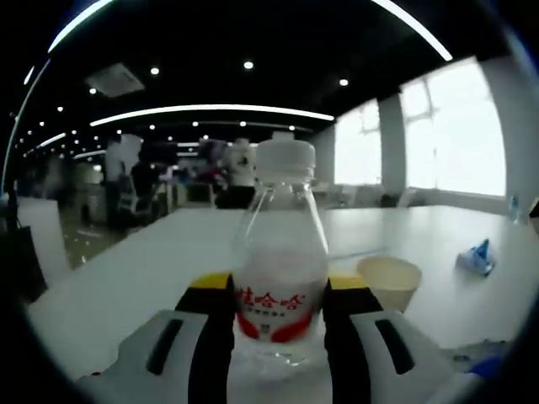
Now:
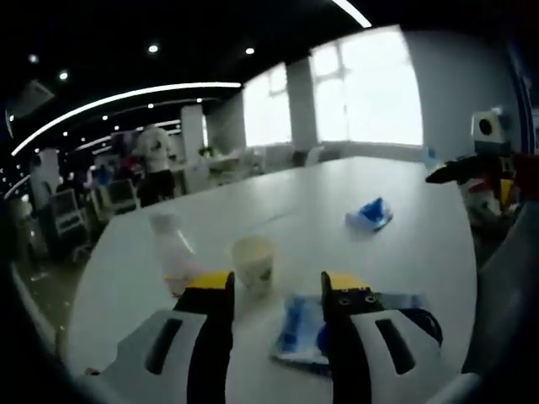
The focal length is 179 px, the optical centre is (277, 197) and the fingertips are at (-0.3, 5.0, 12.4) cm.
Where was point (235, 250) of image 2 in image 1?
[362, 268]
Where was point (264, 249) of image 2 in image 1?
[407, 277]
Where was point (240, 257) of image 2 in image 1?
[368, 278]
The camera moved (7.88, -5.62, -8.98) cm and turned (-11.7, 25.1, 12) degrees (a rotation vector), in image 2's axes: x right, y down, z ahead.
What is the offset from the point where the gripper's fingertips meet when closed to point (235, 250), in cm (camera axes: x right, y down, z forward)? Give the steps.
In image 1: (362, 268)
Lens distortion: too large to triangulate
Depth by eye ≈ 26.2 cm
Right of the camera ≈ -6.4 cm
Down from the camera ≈ 8.1 cm
Offset = (right, down, depth) − fingertips = (-6.4, 8.1, 26.2) − (-0.3, 5.0, 12.4) = (-6.1, 3.1, 13.8) cm
Between the fingers? no
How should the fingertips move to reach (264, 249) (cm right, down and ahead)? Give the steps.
In image 1: (407, 277)
Lens distortion: too large to triangulate
Depth by eye ≈ 26.1 cm
Right of the camera ≈ -1.8 cm
Down from the camera ≈ 7.8 cm
Offset = (right, down, depth) − fingertips = (-1.8, 7.8, 26.1) − (-0.3, 5.0, 12.4) = (-1.5, 2.8, 13.7) cm
Between the fingers? no
